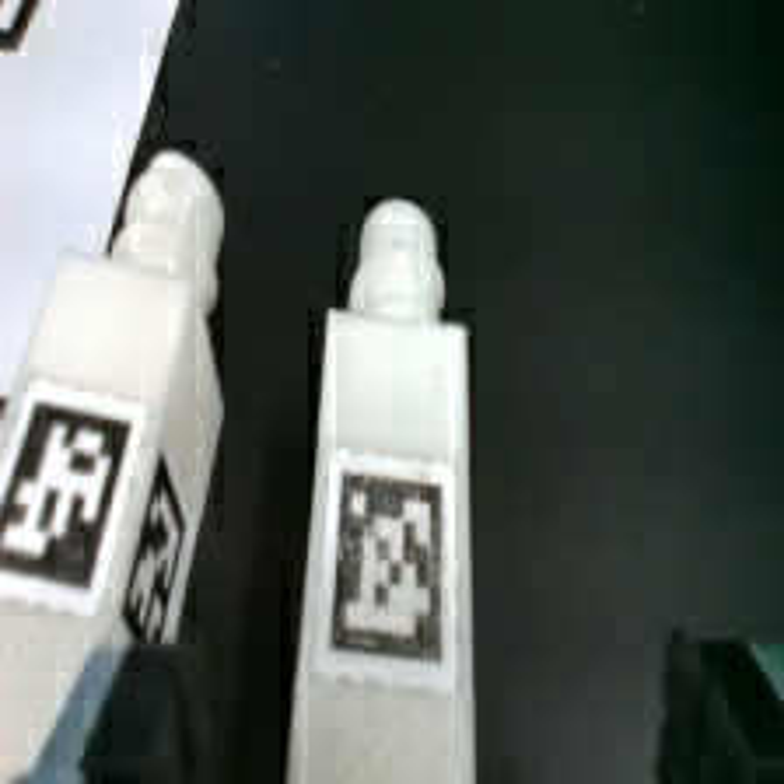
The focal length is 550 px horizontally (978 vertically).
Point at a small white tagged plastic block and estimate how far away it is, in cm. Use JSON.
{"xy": [386, 673], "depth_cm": 9.3}
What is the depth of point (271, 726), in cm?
12.1
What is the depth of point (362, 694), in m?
0.092
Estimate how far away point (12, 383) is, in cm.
14.4
